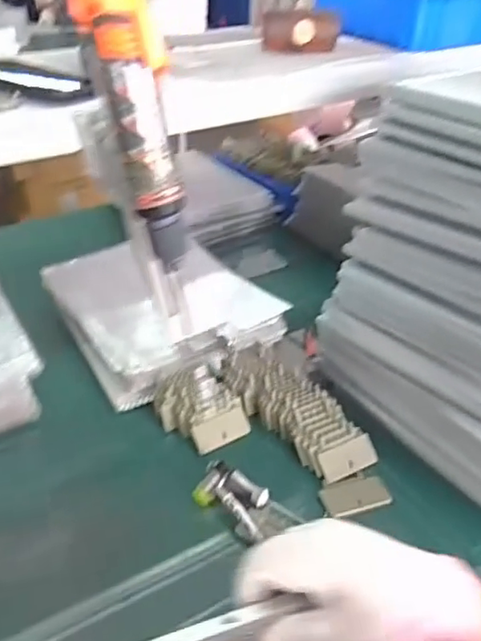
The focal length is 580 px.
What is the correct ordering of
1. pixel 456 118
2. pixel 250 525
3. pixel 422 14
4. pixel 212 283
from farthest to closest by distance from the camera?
pixel 212 283 > pixel 422 14 > pixel 250 525 > pixel 456 118

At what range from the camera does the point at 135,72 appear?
13.11 inches

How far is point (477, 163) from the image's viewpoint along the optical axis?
2.006ft

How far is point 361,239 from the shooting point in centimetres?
74.8

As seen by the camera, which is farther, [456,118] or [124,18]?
[456,118]

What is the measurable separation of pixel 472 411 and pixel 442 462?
0.100 m

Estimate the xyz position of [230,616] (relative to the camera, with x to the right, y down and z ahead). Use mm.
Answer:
(-7, 185, 359)

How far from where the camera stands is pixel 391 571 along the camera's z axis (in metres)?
0.384

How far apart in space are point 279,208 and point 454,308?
0.751 m

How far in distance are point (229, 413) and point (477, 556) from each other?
0.376 metres

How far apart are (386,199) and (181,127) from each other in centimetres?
26.6

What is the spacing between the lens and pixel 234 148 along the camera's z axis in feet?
4.970

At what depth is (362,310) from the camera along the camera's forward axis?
781 mm

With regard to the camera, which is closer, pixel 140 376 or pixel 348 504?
pixel 348 504

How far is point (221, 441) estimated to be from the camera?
0.821 meters

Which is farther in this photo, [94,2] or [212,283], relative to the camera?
[212,283]

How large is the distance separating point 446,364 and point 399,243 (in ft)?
0.509

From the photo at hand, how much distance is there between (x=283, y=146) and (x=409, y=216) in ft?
2.739

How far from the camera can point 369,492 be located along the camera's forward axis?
2.465 feet

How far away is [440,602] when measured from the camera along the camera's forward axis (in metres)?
0.369

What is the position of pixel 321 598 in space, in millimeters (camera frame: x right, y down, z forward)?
(51, 178, 372)

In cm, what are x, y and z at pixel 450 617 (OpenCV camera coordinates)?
(12.8, 18.2, 36.4)

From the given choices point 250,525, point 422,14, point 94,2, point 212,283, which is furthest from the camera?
point 212,283
